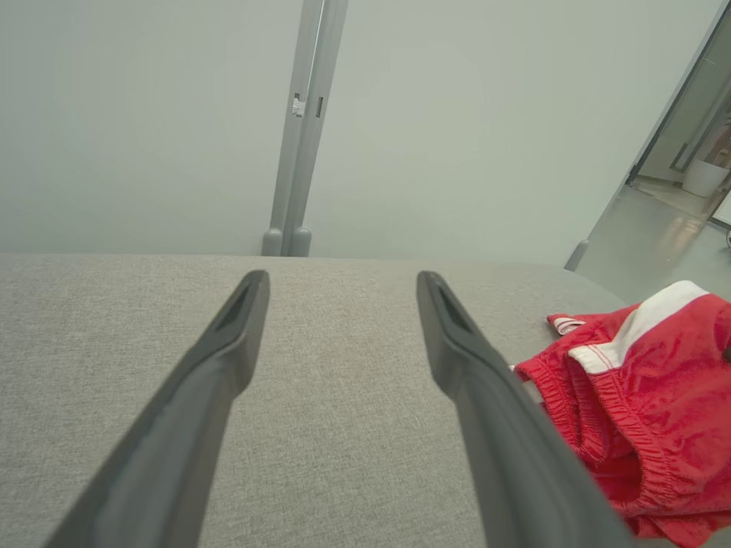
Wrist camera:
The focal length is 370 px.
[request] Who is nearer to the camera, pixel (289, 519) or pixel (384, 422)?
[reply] Pixel (289, 519)
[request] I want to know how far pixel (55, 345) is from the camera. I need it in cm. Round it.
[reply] 22 cm
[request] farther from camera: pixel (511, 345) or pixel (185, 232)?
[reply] Pixel (185, 232)
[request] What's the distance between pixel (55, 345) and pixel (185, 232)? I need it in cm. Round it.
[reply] 40 cm
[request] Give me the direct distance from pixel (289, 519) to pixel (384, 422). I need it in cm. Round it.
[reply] 9 cm
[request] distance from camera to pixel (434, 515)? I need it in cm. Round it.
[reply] 21 cm
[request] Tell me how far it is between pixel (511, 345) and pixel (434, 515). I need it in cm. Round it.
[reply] 20 cm
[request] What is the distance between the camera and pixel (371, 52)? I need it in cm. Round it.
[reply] 56 cm
